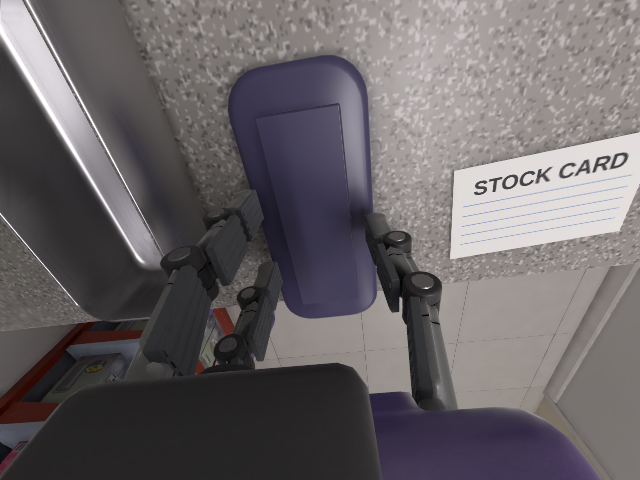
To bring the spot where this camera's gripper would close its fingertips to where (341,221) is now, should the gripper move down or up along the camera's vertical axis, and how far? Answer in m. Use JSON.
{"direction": "up", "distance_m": 0.019}

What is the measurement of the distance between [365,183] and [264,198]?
0.069m

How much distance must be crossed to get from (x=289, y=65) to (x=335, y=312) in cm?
18.7

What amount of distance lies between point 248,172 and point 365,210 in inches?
3.26

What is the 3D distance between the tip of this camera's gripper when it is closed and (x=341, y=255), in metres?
0.043

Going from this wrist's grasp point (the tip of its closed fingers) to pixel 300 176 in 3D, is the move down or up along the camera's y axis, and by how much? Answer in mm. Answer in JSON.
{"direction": "up", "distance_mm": 47}

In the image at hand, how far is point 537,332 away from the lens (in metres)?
1.599

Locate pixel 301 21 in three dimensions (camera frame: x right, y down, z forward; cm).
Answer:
(-1.0, -11.8, 13.6)

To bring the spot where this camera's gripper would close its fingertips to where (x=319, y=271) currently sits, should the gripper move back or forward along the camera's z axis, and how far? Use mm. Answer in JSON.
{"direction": "forward", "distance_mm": 47}

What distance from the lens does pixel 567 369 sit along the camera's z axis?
5.535ft

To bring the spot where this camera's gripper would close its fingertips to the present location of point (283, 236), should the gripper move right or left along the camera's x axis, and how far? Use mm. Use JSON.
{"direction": "left", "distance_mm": 25}

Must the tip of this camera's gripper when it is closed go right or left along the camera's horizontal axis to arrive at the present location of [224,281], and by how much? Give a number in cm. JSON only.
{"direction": "left", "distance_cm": 3.8}

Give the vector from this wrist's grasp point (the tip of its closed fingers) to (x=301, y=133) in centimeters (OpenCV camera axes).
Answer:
(-0.9, -6.9, -0.5)

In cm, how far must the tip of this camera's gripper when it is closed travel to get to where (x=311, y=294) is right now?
7.2

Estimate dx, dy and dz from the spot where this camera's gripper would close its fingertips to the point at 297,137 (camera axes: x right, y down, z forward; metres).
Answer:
(-0.011, -0.067, -0.004)

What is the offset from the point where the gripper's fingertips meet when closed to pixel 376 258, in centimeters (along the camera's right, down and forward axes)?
(3.2, 0.4, -2.0)

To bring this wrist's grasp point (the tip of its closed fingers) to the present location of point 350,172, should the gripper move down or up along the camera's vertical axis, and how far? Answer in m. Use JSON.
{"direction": "up", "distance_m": 0.050}

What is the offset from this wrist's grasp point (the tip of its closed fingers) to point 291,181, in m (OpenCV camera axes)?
(-0.017, -0.044, 0.010)

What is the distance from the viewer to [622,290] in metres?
1.292

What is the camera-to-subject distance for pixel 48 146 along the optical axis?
0.510ft
